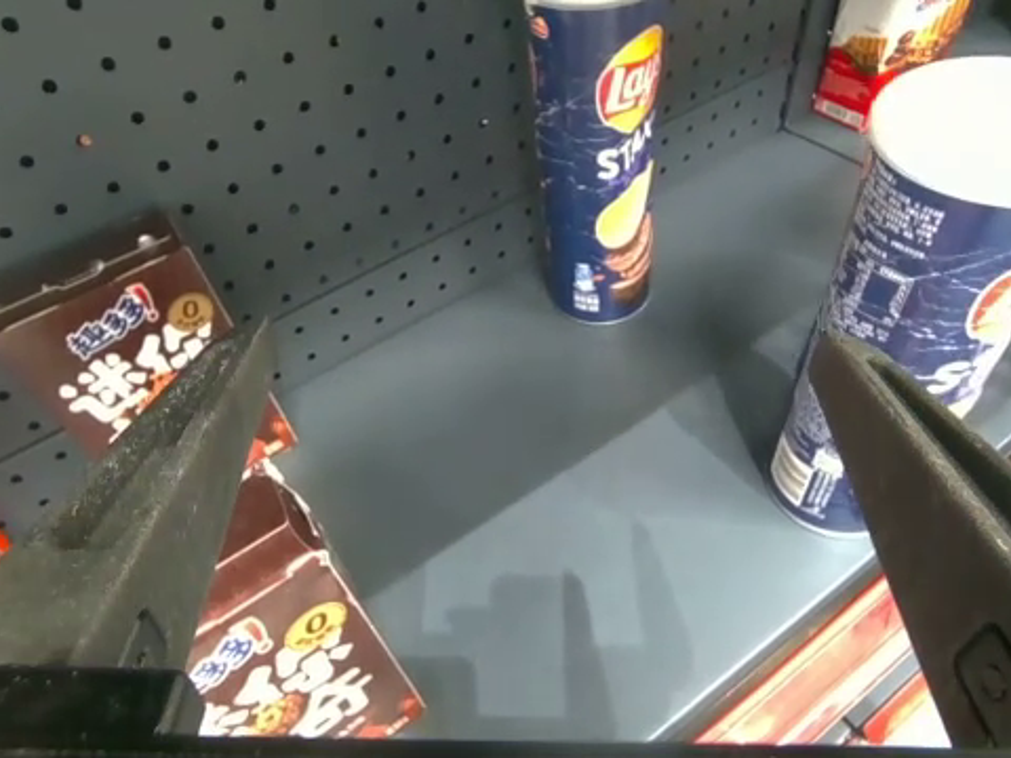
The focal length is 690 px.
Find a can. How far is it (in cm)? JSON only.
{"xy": [599, 38], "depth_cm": 31.1}
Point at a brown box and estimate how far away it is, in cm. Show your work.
Location: (97, 318)
Edges: (27, 382), (178, 238)
Size in the image = √((178 − 27)² + (382 − 238)²) = 209 px
Physical size ≈ 9.1 cm
Depth = focal length × physical size ÷ size in the image = 690 × 9.1 ÷ 209 = 30.0 cm
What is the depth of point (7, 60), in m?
0.27
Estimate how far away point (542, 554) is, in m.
0.35
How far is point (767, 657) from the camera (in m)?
0.31
